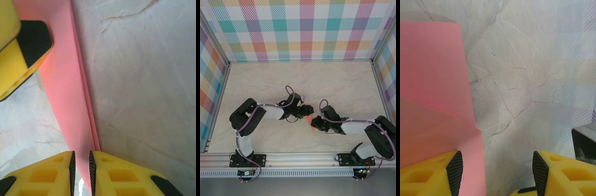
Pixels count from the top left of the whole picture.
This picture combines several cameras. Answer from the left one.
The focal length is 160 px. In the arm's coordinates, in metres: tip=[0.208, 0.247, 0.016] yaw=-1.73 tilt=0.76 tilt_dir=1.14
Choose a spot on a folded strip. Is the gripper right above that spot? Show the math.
Folded strip: at (67, 86)
Where the gripper would land: (90, 153)
Gap right in the picture ≈ -0.019 m
Gap up in the picture ≈ 0.040 m
Picture right, in the arm's axes = (cos(yaw), sin(yaw)) = (cos(-1.73), sin(-1.73)) = (-0.159, -0.987)
Picture up, in the arm's axes = (-sin(yaw), cos(yaw)) = (0.987, -0.159)
Move = gap right × picture right + gap up × picture up = -0.019 × (-0.159, -0.987) + 0.040 × (0.987, -0.159) = (0.043, 0.012) m
Target = tip + move = (0.208, 0.247) + (0.043, 0.012) = (0.251, 0.259) m
Distance to move = √(0.043² + 0.012²) = 0.045 m
Lined up (within 0.02 m)? 0.045 ≥ 0.02, so no
